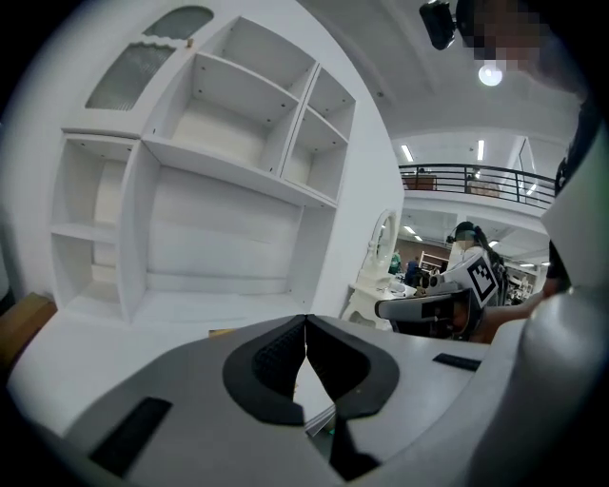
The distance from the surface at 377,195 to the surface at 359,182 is 36.4 centimeters.
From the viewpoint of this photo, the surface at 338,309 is 128.3 centimeters away.
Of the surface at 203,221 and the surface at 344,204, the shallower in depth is the surface at 203,221.
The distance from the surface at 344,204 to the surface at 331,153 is 42.2 centimeters.
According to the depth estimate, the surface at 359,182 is 106.0 centimeters from the camera.
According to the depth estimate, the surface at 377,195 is 129.1 centimeters from the camera.
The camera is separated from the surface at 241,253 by 64.4 centimeters.
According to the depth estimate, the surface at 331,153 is 64.4 centimeters from the camera.
